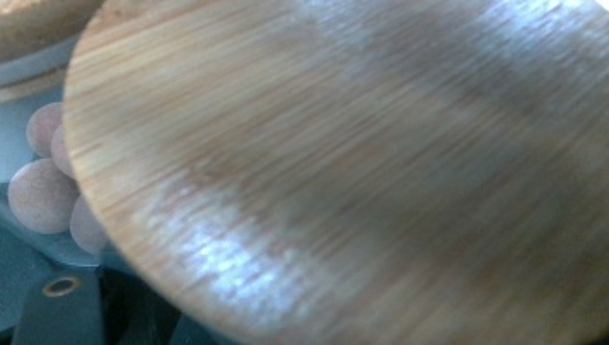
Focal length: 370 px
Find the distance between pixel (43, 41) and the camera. About 0.053 meters.
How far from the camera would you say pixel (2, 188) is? About 0.078 meters.
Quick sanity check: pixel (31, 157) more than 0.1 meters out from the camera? No.
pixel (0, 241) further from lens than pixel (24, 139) Yes.
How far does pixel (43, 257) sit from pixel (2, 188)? About 0.037 meters.
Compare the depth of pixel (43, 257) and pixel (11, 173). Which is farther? Pixel (43, 257).
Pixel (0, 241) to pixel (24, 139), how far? About 0.064 meters.
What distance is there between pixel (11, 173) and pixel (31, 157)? About 0.006 meters.
